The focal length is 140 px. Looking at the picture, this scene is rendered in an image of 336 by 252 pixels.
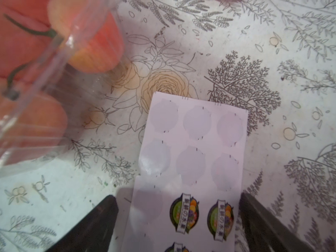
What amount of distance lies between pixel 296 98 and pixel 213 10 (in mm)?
97

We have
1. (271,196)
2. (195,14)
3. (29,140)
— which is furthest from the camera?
(195,14)

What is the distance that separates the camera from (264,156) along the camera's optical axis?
0.326 feet

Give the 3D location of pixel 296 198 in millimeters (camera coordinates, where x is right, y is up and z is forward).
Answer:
(91, -48, 94)

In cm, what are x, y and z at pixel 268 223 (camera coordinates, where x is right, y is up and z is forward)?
(4.9, -4.4, 6.6)

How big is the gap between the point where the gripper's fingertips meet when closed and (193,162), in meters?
0.028

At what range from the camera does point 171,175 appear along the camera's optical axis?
0.103 m

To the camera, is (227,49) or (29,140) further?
(227,49)

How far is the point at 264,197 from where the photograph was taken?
0.314ft

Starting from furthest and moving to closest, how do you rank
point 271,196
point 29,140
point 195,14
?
1. point 195,14
2. point 271,196
3. point 29,140

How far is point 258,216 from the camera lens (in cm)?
7.3

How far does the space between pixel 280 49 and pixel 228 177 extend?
0.107 meters

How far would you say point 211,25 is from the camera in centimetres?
11.7

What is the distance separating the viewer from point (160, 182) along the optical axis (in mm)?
103

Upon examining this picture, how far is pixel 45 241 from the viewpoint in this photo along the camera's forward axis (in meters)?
0.103

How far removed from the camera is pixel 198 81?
11.1 cm

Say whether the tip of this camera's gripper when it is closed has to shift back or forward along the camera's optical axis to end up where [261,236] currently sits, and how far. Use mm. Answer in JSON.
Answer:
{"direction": "back", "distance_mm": 20}

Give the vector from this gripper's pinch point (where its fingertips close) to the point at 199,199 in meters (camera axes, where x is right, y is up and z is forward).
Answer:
(0.015, 0.001, 0.003)

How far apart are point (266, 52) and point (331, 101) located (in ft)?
0.201

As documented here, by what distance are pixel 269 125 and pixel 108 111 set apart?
0.124 meters

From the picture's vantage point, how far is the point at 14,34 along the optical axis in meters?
0.078

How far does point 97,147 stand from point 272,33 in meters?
0.167

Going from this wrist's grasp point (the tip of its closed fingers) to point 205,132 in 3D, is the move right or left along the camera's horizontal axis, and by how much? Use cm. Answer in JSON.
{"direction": "right", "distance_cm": 2.1}

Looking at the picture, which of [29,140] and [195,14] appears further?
[195,14]

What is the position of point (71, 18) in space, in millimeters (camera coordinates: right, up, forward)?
(-49, 52, 76)

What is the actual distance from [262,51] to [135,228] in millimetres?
160

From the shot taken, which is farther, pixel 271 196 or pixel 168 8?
pixel 168 8
